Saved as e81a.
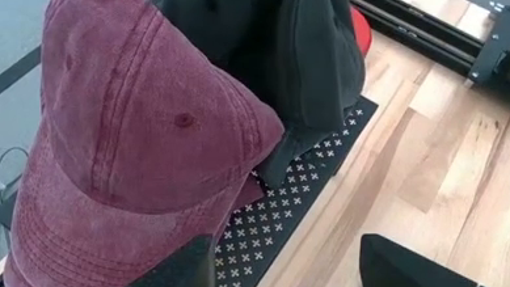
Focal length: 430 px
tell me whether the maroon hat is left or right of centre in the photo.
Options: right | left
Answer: left
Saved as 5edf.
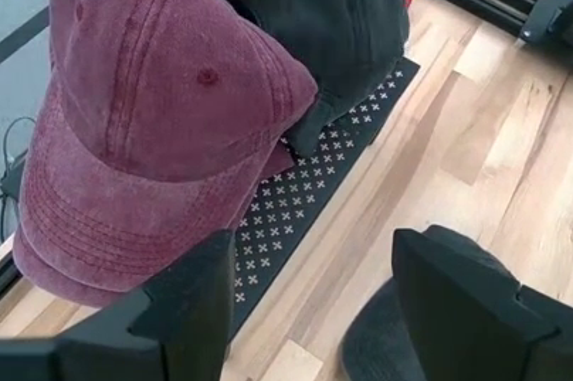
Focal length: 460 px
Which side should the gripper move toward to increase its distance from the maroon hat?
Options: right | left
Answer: right
